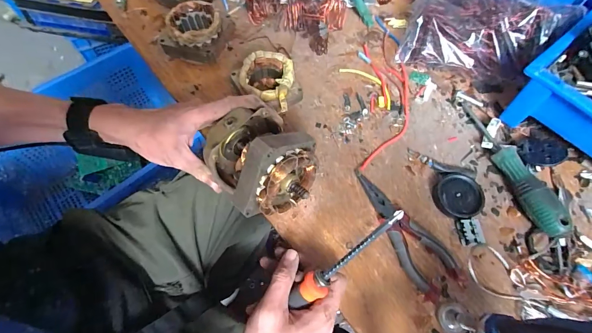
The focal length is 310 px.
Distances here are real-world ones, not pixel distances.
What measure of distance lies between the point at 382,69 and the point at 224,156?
0.269 m

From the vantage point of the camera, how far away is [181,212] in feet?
1.715

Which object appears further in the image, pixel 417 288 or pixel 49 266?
pixel 49 266

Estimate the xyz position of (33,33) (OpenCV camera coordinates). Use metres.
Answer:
(-1.292, -0.653, 1.540)

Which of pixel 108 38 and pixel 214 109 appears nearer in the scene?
pixel 214 109

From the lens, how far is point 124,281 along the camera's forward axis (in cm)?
44.5

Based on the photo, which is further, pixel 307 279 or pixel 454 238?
pixel 454 238

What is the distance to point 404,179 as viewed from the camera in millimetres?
385

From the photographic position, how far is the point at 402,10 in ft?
1.666

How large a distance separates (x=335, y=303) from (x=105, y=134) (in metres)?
0.304

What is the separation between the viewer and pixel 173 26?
1.386 feet

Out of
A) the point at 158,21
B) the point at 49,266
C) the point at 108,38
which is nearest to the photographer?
the point at 49,266

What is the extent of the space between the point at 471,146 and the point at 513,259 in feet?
0.464

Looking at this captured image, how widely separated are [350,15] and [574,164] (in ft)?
1.220

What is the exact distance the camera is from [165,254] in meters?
0.484

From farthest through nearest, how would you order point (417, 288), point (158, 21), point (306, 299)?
1. point (158, 21)
2. point (417, 288)
3. point (306, 299)

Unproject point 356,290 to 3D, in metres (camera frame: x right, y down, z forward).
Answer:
(0.064, 0.132, 0.332)

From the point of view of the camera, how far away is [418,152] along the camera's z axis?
399 mm

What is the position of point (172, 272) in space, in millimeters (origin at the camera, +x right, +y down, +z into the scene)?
(-191, 163, 482)

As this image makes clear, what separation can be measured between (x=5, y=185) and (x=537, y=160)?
130.9 cm

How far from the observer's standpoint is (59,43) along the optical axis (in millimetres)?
1555

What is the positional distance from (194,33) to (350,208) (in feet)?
0.991

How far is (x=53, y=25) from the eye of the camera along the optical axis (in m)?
0.984
